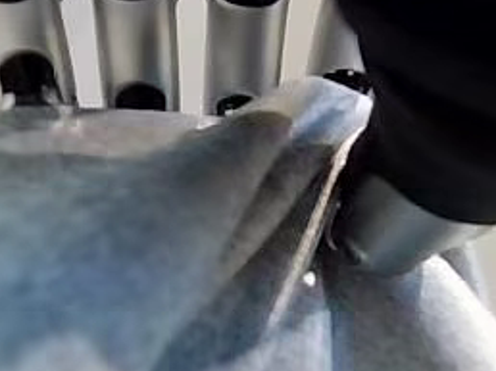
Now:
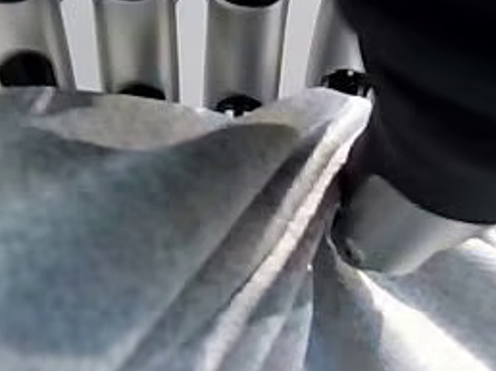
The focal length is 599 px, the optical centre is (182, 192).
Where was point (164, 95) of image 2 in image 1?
on the gripper
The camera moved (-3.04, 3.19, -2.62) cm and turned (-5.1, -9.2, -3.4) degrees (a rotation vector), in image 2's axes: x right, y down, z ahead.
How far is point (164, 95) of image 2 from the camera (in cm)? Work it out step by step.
Match in image 1: it moves with the camera, so can't triangulate
Estimated depth ≈ 14.2 cm
